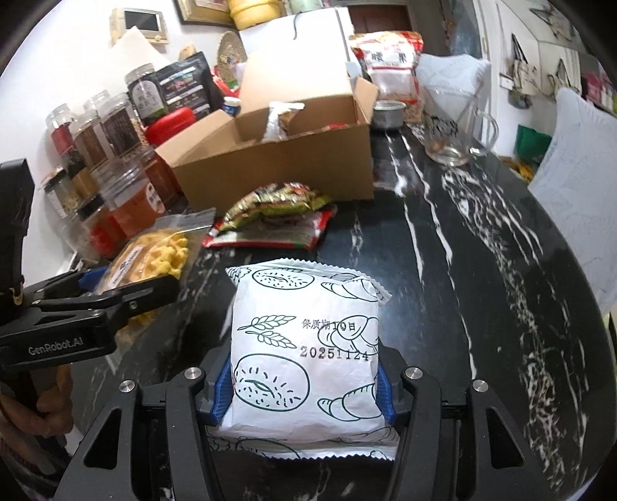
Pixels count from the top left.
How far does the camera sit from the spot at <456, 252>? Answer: I'd estimate 177 millimeters.
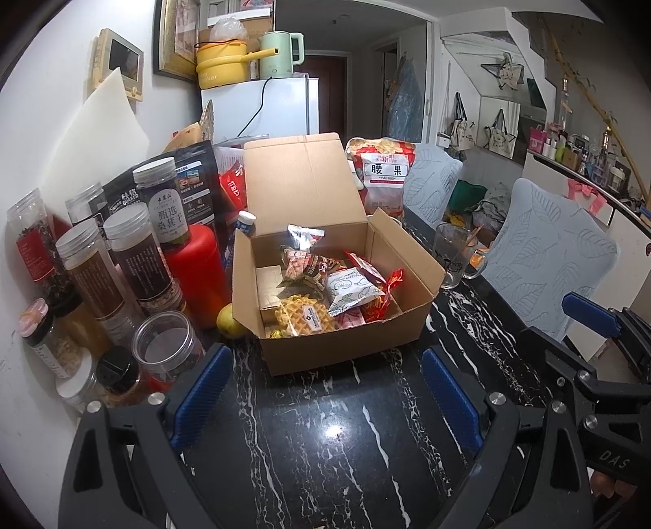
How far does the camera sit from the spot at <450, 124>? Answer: I'd estimate 1667 millimeters.
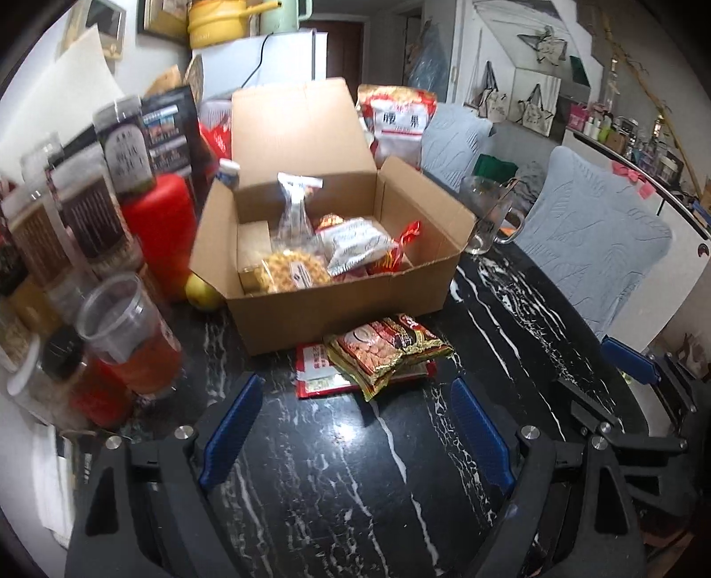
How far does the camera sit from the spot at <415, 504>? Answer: I'd estimate 176 millimeters.
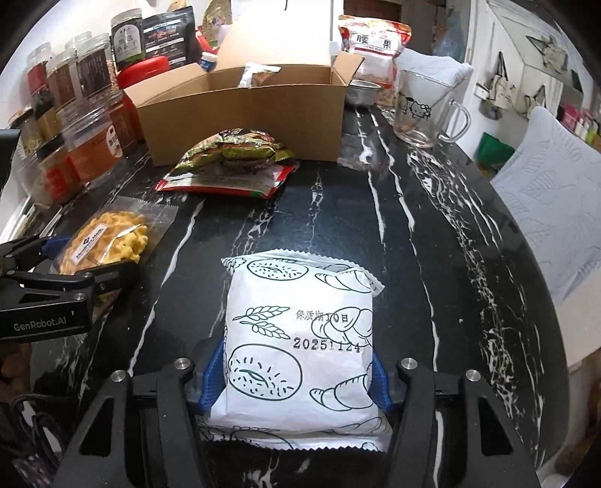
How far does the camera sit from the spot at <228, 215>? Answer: I'd estimate 183 millimeters.
